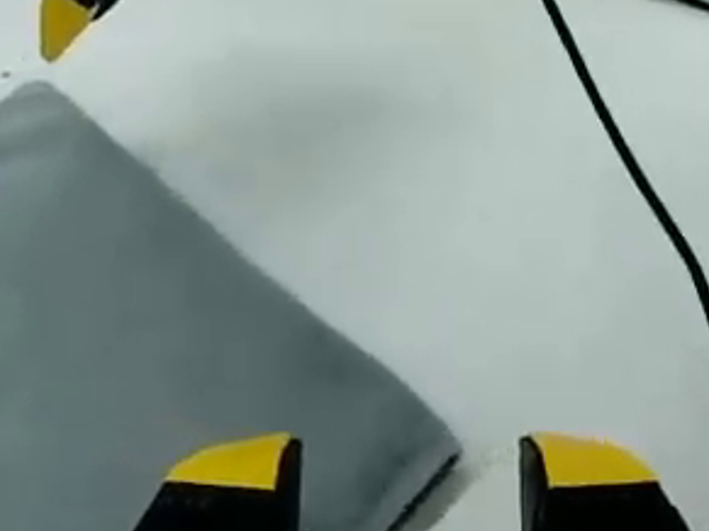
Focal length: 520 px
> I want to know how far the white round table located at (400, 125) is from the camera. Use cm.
27.1
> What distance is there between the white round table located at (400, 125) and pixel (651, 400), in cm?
18.7
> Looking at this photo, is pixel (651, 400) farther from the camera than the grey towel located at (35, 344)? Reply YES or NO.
NO
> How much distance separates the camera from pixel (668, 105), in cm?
27.0
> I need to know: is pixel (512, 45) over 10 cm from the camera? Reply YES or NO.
YES
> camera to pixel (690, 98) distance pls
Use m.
0.274
